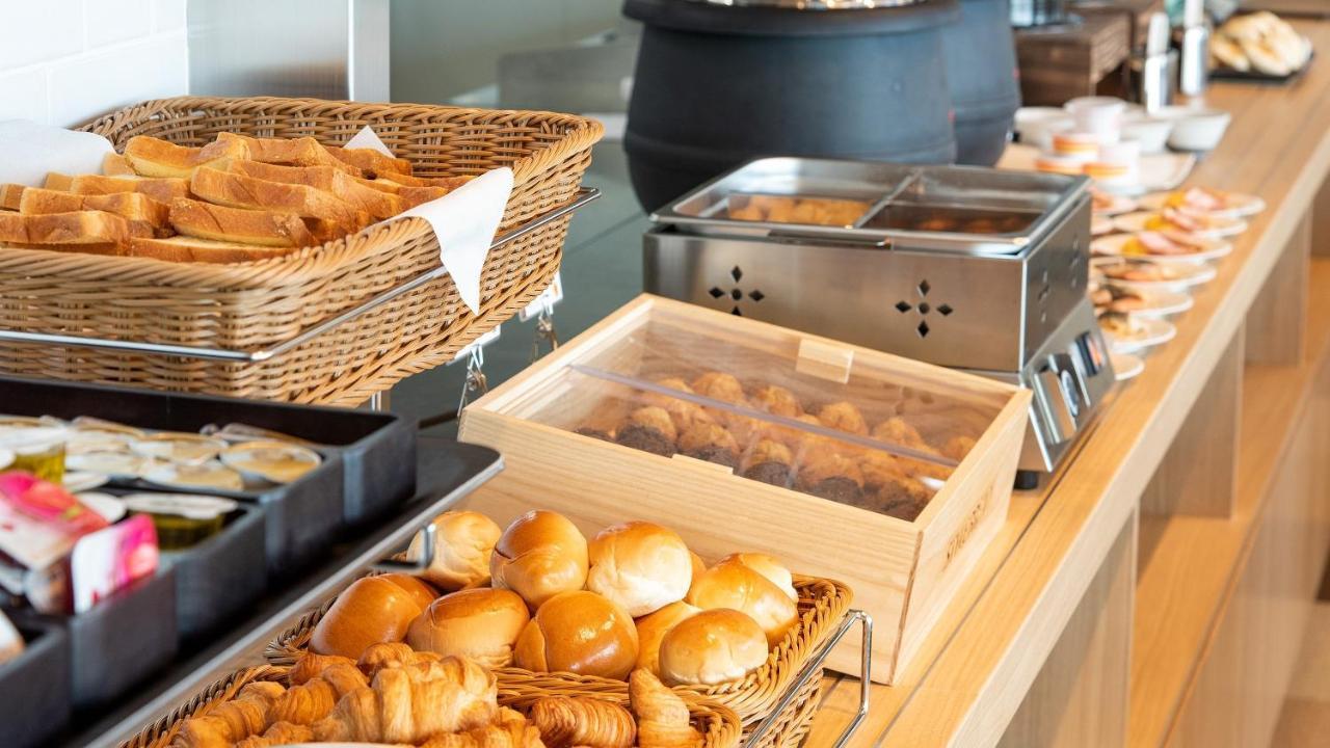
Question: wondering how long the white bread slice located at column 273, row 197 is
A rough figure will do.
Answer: about 0.1 m

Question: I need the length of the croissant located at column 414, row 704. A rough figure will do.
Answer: about 0.1 m

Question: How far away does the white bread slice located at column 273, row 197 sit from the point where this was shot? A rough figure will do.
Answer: about 1.4 m

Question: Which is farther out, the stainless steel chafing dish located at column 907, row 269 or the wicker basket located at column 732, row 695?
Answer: the stainless steel chafing dish

